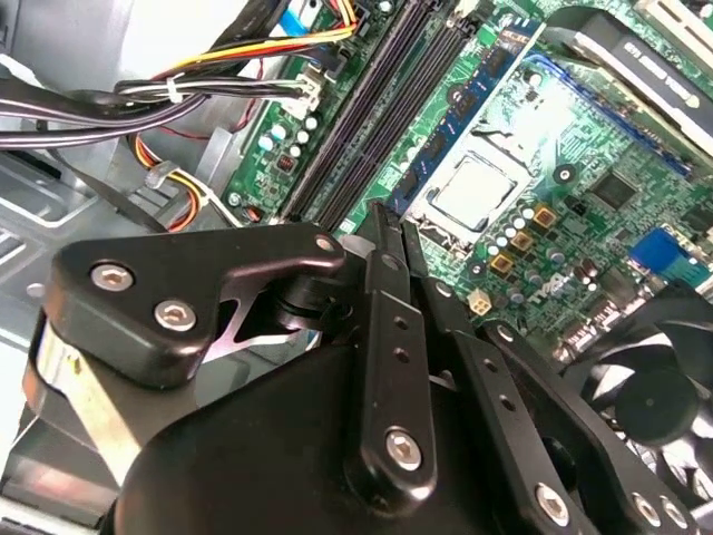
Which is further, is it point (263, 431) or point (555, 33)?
point (555, 33)

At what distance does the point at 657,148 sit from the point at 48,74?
33.5 cm

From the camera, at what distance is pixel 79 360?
0.236 feet

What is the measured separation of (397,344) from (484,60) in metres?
0.18

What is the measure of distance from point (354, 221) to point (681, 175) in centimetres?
18.1

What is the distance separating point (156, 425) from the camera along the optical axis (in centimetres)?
6.8

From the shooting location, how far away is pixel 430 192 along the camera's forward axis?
249 mm

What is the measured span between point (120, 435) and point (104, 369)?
0.038 feet

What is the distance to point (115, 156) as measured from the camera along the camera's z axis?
0.719ft

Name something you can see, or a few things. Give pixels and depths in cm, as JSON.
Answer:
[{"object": "fan", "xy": [657, 379], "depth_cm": 19.9}, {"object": "green motherboard", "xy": [579, 168], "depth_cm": 24.2}]

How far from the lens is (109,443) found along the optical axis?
68 mm

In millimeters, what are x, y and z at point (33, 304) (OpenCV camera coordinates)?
(-112, 14, 152)

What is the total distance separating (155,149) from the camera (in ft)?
0.87

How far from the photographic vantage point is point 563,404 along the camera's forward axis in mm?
102

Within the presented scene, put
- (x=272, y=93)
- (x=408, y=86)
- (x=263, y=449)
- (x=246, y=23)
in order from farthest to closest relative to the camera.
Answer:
(x=408, y=86), (x=272, y=93), (x=246, y=23), (x=263, y=449)

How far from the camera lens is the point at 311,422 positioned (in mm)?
71

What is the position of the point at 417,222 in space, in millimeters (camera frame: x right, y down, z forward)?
(37, -24, 262)

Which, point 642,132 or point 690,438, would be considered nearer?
point 690,438
